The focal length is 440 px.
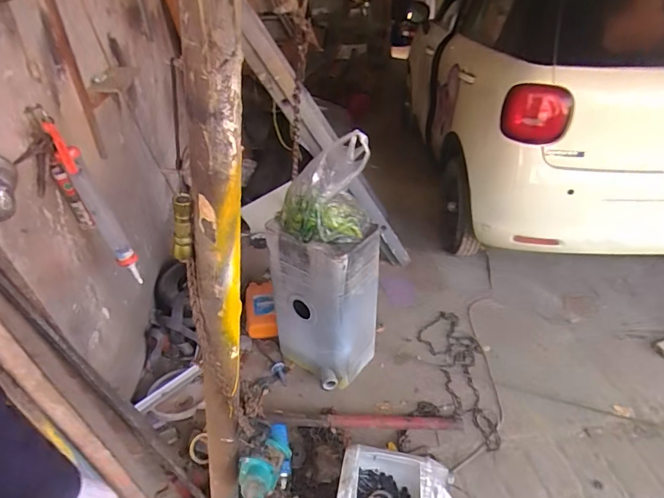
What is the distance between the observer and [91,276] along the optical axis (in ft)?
4.843

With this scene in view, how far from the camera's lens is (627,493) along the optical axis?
54.55 inches

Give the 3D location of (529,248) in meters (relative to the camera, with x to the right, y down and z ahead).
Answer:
(0.883, -0.001, 1.961)

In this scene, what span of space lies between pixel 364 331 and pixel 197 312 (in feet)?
3.215

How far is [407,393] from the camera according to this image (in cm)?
170.4

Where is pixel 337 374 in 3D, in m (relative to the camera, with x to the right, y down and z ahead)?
(0.022, 0.481, 1.678)

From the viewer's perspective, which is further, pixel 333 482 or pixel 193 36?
pixel 333 482

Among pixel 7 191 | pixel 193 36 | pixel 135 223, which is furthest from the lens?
pixel 135 223

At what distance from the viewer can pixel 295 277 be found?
5.228ft

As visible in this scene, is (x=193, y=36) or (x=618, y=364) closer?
(x=193, y=36)

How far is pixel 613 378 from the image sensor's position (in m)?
1.734

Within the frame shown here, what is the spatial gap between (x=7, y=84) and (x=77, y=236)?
46.9cm

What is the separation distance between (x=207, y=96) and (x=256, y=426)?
0.744 metres

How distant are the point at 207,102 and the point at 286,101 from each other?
4.993ft

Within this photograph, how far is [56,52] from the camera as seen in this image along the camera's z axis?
1.454 meters

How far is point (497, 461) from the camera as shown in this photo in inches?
57.99

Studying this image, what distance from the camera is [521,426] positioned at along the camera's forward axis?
5.204ft

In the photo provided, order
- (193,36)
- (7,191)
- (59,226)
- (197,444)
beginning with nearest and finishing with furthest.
(193,36) → (7,191) → (59,226) → (197,444)

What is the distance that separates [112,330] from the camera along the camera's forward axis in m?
1.571

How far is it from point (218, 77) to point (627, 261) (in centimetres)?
226.8

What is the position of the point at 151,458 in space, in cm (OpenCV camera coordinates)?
(-50.9, 59.3, 124.1)

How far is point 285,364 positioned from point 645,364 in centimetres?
147.9

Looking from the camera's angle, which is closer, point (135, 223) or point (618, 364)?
point (618, 364)
